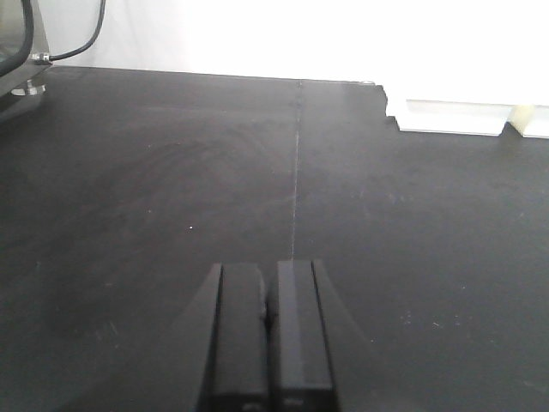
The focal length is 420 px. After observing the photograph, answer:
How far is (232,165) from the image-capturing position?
1.602 ft

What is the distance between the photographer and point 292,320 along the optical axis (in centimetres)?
8.7

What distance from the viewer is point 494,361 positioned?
0.277 metres

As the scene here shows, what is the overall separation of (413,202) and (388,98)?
0.248 metres

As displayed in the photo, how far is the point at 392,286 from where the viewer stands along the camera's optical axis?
13.02 inches

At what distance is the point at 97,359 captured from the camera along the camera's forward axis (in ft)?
0.895

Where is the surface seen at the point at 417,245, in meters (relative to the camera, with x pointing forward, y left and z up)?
(0.373, -0.133, -0.051)

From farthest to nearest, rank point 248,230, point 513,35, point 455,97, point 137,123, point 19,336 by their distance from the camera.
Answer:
point 513,35 > point 137,123 > point 455,97 > point 248,230 > point 19,336

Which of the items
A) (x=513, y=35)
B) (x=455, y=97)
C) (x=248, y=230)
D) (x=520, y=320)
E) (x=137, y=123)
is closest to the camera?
(x=520, y=320)

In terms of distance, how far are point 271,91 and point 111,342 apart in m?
0.505

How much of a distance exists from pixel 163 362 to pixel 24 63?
67.3 centimetres

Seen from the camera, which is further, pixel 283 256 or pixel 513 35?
pixel 513 35

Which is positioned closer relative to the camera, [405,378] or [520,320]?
[405,378]

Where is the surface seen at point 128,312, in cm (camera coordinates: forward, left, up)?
(30.5, 9.8, -8.9)

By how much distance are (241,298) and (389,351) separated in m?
0.221

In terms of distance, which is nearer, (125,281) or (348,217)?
(125,281)

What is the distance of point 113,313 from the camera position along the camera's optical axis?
0.304 m

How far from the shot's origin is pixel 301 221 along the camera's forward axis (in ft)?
1.310

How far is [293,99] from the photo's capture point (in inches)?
26.26

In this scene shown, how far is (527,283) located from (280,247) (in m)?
0.197

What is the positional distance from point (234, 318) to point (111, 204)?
0.357 m

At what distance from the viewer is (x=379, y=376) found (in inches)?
2.75

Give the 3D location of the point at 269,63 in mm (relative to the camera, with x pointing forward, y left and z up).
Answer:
(756, -8, 220)
